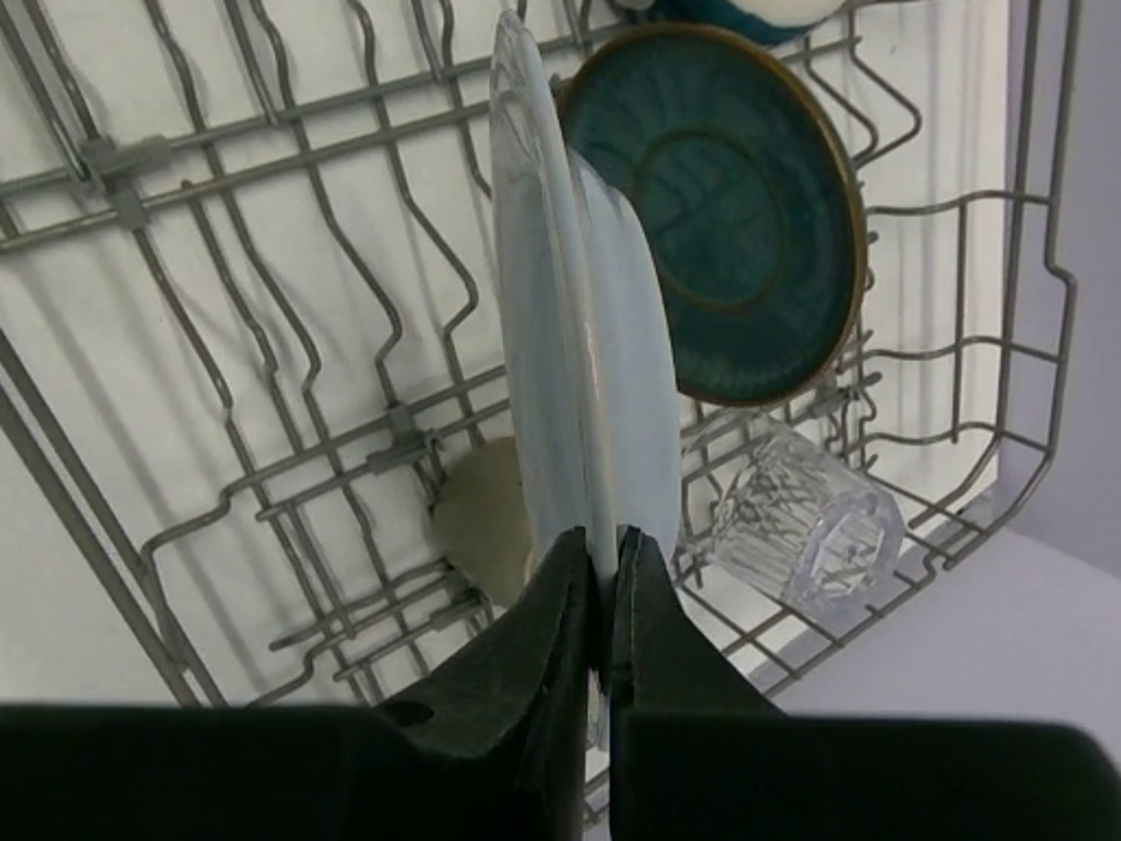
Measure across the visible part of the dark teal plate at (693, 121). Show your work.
Actual size ≈ 12.9 cm
Opposite edges: (652, 27), (811, 379)
Size in the image = √((811 − 652)² + (379 − 27)²) = 386 px
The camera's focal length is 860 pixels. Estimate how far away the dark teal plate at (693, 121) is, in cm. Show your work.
Distance = focal length × actual size / size in the image = 860 × 12.9 / 386 = 28.7 cm
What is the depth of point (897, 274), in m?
0.488
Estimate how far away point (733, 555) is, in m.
0.417
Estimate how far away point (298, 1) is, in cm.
27.0
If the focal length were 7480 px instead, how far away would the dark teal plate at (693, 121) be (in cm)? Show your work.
Distance = focal length × actual size / size in the image = 7480 × 12.9 / 386 = 250.0 cm
